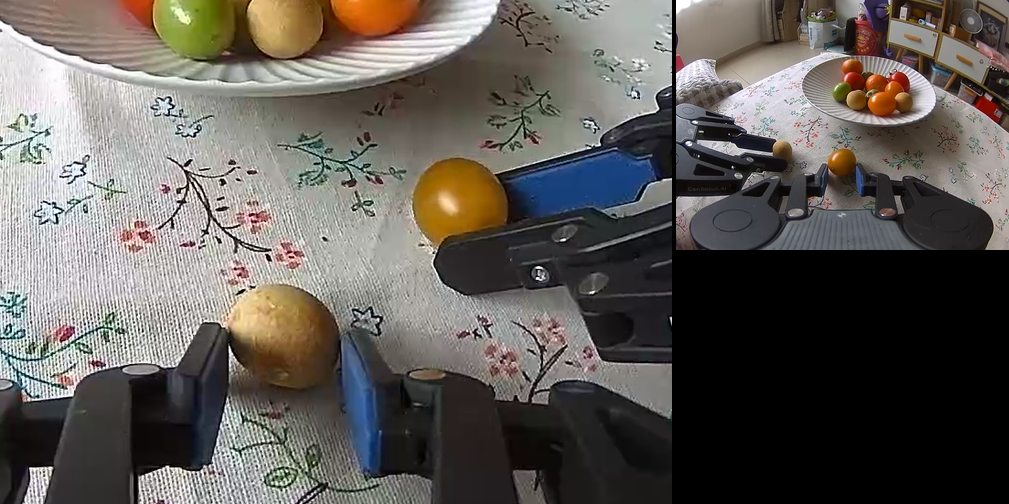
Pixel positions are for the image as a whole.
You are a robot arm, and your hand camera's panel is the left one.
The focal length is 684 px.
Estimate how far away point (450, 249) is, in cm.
18.2
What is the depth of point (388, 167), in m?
0.231
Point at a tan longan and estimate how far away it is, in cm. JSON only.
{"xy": [284, 334], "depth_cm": 15.0}
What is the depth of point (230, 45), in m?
0.227
